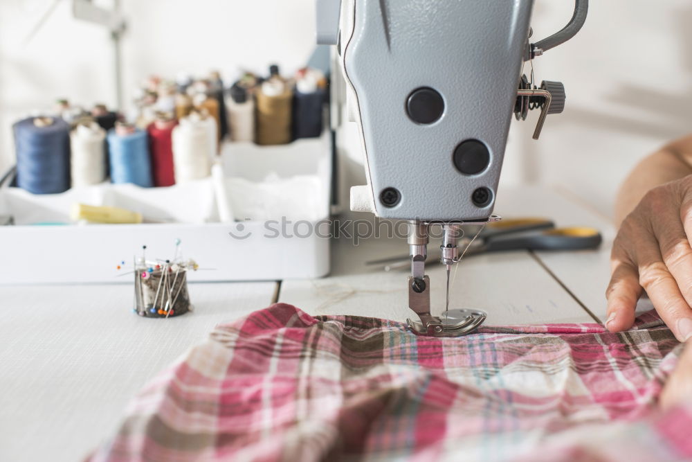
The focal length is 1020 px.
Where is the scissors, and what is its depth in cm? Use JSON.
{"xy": [517, 239], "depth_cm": 82.0}
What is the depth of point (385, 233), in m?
0.863
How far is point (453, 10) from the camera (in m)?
0.578
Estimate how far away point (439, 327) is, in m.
0.642
